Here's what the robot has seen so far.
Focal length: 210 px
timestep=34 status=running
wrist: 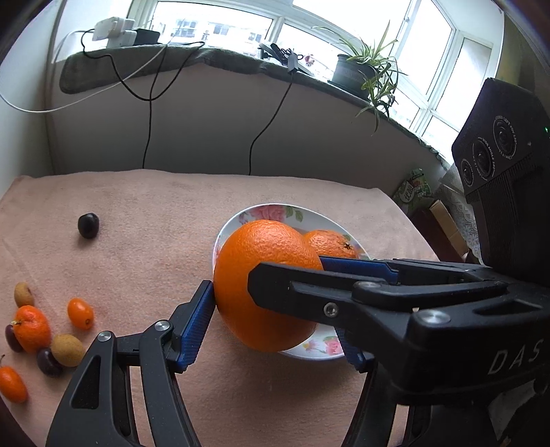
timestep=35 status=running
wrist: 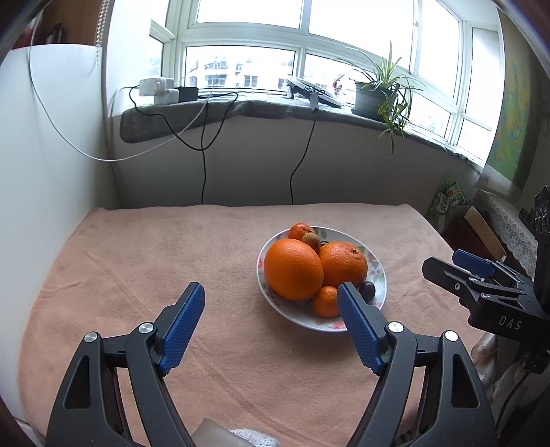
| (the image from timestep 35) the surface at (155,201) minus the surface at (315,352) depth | 12.5 inches |
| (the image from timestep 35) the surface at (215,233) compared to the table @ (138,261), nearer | the table @ (138,261) |
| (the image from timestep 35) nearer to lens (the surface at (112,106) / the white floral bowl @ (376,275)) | the white floral bowl @ (376,275) |
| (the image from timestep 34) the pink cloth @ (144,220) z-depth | 8.2 inches |
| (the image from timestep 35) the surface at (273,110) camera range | 17.4 inches |
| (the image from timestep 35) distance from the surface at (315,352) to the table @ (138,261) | 10.9 inches |
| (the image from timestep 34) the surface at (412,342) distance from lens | 1.2 inches |
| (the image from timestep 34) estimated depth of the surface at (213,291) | 4.3 inches |
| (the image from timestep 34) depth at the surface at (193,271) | 7.4 inches |
